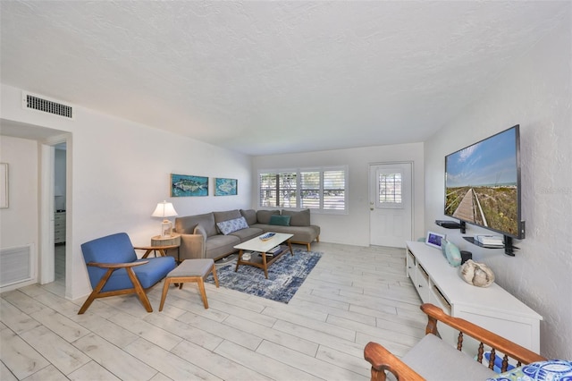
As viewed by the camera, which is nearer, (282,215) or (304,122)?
(304,122)

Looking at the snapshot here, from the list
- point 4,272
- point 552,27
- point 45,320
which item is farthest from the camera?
point 4,272

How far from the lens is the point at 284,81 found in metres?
1.78

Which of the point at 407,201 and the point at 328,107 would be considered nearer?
the point at 328,107

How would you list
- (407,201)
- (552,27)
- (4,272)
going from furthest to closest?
(407,201) > (4,272) > (552,27)

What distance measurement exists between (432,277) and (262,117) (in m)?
2.68

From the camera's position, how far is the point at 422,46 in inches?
53.1

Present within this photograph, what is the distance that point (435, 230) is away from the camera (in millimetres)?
3189

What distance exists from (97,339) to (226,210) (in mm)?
3305

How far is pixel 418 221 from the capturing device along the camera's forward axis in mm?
4129

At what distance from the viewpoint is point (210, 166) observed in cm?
435

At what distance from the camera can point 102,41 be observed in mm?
1304

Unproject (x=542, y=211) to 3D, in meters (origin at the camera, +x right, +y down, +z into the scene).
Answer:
(1.69, 0.14, 1.24)

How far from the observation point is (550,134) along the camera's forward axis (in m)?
1.20

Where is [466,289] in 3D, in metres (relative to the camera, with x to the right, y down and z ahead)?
(1.44, 0.79, 1.50)

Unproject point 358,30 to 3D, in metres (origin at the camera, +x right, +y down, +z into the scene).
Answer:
(0.47, -1.03, 1.21)

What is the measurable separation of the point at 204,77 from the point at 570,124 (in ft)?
8.32

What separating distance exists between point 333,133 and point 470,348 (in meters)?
3.06

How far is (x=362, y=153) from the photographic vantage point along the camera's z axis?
4.59m

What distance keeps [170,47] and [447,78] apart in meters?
2.35

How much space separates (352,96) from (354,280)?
2502mm

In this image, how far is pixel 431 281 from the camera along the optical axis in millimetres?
1866

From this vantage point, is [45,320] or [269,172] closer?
[45,320]
